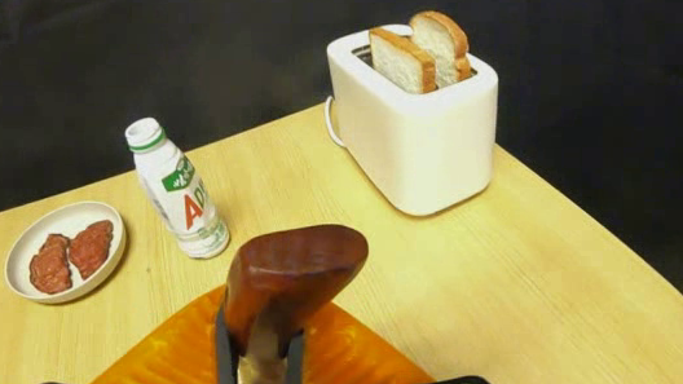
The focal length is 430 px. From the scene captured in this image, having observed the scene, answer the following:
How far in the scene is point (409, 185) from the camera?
1.356 feet

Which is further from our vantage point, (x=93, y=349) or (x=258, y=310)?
(x=93, y=349)

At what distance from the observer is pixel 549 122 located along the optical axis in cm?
83.9

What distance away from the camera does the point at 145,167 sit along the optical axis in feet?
1.210

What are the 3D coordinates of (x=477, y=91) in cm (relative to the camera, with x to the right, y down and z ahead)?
(12.4, -9.4, 34.6)

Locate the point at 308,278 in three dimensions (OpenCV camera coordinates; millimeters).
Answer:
(-7, 22, 91)

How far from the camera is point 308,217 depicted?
0.493 m

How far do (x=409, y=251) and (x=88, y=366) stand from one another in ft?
1.189

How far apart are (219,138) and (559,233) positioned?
23.32 inches

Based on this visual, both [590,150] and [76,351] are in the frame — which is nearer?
[76,351]

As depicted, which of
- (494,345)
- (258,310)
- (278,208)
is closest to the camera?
(258,310)

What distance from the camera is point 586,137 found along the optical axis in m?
0.768

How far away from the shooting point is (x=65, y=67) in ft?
1.776

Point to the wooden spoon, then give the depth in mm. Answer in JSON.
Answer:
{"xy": [289, 273], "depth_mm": 90}

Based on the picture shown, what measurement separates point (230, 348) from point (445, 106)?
0.964ft

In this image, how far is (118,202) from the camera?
0.574m

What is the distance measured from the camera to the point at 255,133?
0.665 metres

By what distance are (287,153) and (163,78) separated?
0.263 m
